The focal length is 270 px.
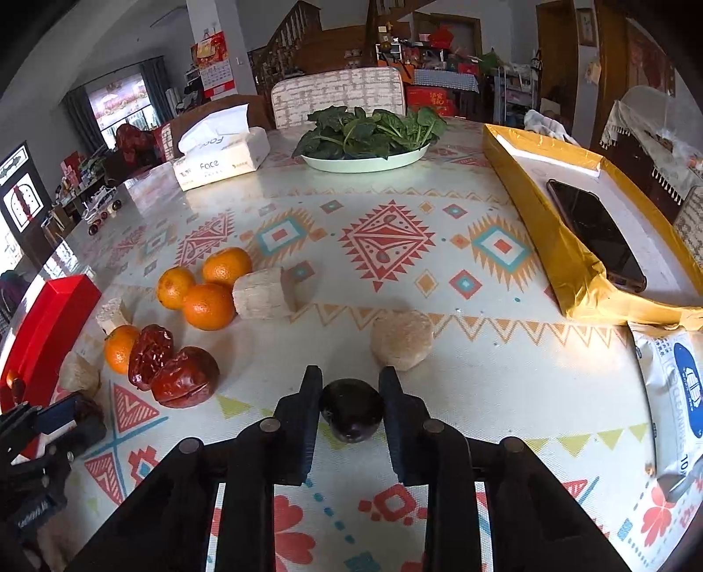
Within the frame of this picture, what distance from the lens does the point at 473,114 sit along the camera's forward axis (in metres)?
2.40

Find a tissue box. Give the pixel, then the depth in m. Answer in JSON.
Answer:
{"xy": [220, 154], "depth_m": 0.313}

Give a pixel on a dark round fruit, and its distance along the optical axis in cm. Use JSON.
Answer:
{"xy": [352, 414], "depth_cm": 9.9}

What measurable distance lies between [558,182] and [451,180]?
0.14 meters

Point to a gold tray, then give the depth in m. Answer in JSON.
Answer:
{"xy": [567, 273], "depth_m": 0.126}

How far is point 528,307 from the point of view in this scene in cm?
14.3

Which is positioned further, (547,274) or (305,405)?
(547,274)

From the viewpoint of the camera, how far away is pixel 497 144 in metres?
0.23

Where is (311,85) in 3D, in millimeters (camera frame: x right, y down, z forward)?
(-108, -666, 619)

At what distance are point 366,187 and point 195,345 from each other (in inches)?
8.52

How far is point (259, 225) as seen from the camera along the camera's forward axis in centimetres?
24.0

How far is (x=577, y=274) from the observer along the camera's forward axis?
0.377 ft

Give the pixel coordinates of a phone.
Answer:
[598, 233]

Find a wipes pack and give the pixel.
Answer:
(677, 396)

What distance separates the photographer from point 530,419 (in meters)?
0.10

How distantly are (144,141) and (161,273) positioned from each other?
148.42 inches

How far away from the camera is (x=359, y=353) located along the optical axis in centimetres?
14.3

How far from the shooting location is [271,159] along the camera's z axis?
0.37 m

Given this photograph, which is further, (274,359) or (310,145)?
(310,145)

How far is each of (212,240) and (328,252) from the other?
0.422ft

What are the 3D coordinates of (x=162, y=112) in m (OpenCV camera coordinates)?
(-4.367, -4.504, 4.013)
